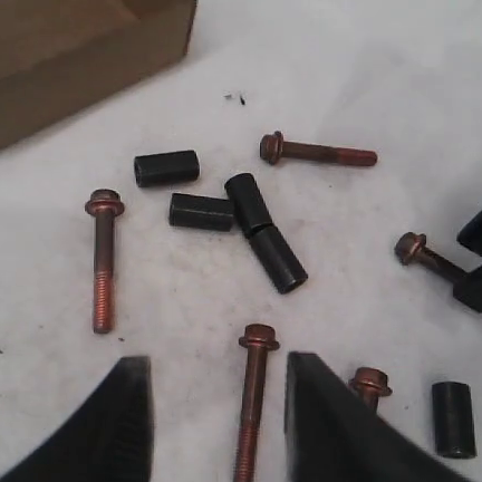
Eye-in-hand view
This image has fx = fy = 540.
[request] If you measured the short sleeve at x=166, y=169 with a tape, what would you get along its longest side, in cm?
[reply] 3.5 centimetres
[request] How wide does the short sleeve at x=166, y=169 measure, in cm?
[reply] 1.6 centimetres
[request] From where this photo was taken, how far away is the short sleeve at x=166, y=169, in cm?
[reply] 28.7 centimetres
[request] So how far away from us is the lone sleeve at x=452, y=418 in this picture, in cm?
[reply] 25.8 centimetres
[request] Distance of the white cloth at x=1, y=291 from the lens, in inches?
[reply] 10.0 inches
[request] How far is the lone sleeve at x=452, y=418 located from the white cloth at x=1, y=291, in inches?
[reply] 8.6 inches
